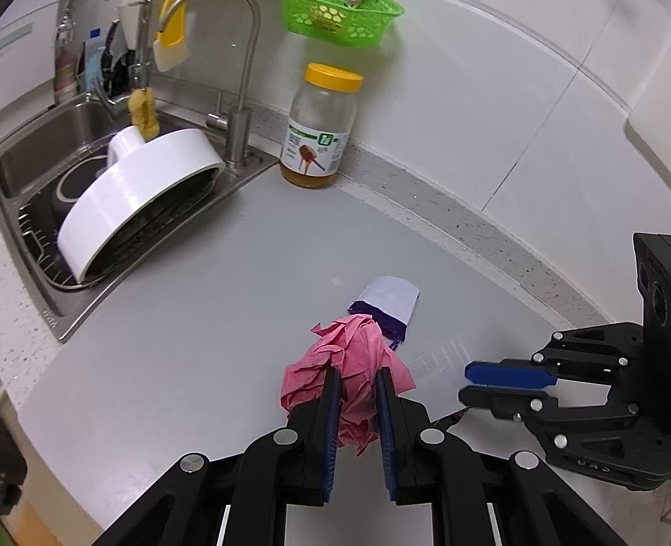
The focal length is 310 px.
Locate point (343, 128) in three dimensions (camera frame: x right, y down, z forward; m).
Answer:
(0.008, -0.189, 0.368)

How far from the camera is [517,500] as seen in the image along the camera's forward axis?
47 millimetres

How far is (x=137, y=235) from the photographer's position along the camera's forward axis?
30.4 centimetres

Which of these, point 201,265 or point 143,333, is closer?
point 143,333

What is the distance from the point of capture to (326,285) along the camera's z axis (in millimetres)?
333

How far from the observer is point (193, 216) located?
344 mm

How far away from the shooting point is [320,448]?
0.073 metres

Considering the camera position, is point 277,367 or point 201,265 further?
point 201,265

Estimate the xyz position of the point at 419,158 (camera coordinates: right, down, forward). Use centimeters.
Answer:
(12.0, -17.0, 41.4)

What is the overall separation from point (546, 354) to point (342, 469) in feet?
0.602

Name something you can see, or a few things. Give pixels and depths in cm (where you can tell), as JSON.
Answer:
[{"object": "crumpled pink paper ball", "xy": [349, 365], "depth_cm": 11.9}, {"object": "white round pot", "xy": [131, 196], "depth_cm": 21.5}, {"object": "container", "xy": [436, 370], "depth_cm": 29.8}, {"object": "honey jar", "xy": [319, 126], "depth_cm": 35.5}, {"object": "sink", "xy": [32, 166]}, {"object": "green basket", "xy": [339, 10]}]

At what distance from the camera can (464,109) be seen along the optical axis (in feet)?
1.109

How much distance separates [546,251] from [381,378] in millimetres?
425

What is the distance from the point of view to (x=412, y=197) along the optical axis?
1.471ft

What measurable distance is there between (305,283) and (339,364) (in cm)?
21.4

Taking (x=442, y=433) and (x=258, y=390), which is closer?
(x=442, y=433)

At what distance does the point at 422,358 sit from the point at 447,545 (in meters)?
0.277

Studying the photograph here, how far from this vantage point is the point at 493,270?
1.431ft
